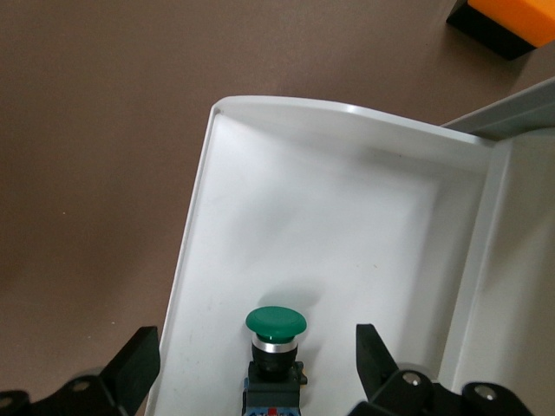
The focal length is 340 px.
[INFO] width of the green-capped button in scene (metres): 0.036
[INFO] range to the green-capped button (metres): 0.201
